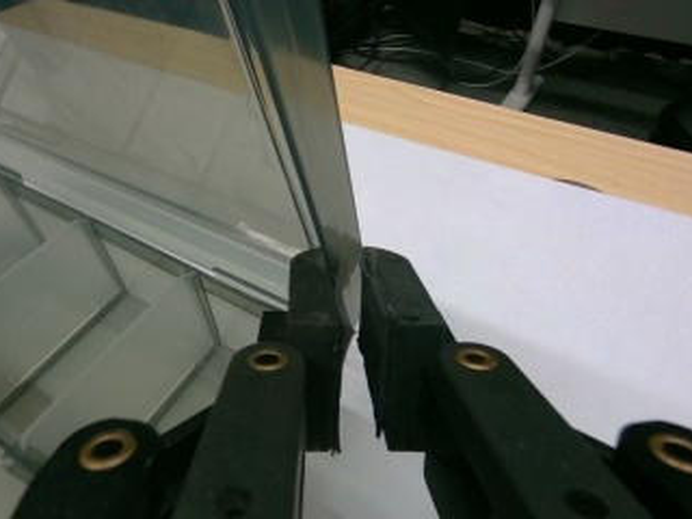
[INFO] greater camera distance (the spot at column 102, row 234, the spot at column 677, row 249): the spot at column 677, row 249
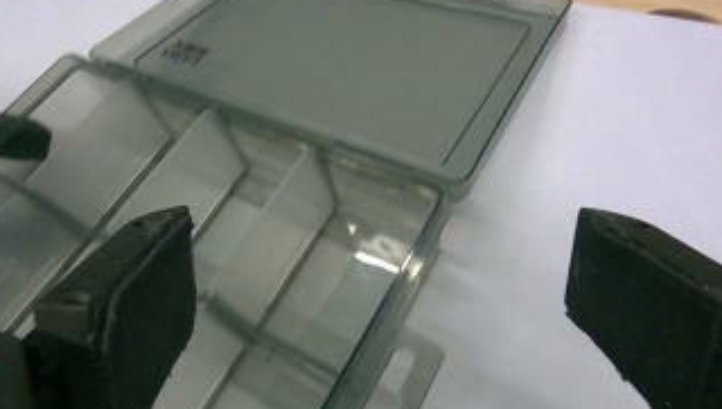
[INFO] greater camera distance (the spot at column 364, row 71, the spot at column 646, row 376): the spot at column 364, row 71
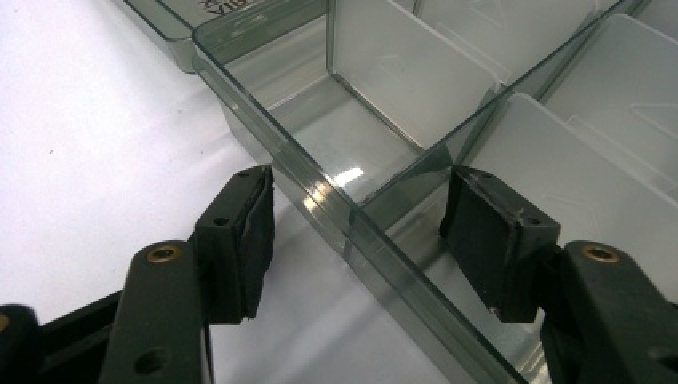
[INFO] greater camera distance (the spot at column 111, row 200, the spot at column 629, row 191): the spot at column 111, row 200
